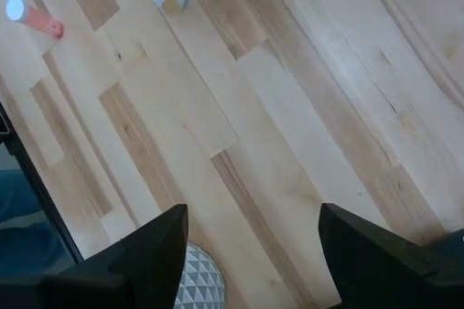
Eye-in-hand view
Prompt: how much left or right till im lined up with the patterned pot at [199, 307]
Use mm.
Response: 38mm left to line up with the patterned pot.

Prompt: How far forward is the patterned pot, measured from the fingertips along where the gripper points in mm?
Response: Approximately 117mm.

